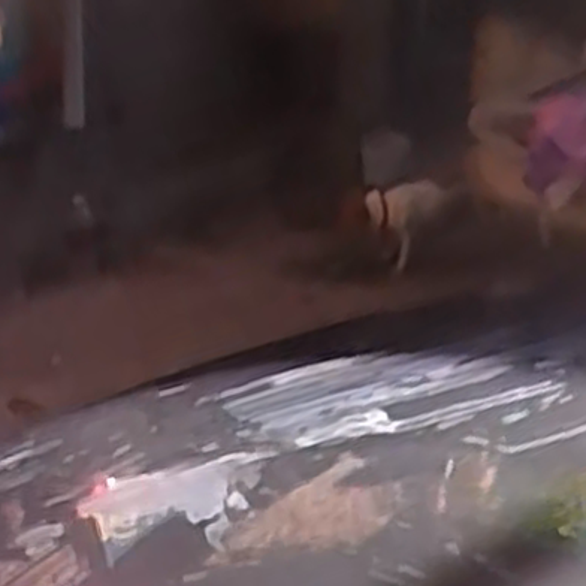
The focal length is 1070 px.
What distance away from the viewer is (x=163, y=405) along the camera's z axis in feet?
3.204

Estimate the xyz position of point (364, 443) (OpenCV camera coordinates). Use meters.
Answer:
(0.056, 0.120, 0.854)

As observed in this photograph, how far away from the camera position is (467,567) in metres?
0.677

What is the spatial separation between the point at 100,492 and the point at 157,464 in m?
0.066

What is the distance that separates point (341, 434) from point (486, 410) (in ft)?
0.409

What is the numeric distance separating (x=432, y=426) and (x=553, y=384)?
0.419ft

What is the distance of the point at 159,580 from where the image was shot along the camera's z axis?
51.23 inches

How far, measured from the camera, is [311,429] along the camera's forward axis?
0.872 metres

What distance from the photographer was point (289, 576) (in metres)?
1.317

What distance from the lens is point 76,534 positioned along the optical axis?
122.3 cm

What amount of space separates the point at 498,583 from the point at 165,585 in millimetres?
726

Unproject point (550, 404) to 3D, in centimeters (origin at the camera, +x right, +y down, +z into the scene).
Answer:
(21.1, 9.3, 90.2)

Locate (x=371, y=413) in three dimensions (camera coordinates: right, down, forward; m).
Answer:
(0.065, 0.100, 0.894)

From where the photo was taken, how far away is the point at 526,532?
71.9 cm

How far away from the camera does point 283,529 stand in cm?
133.7

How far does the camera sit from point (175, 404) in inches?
38.47
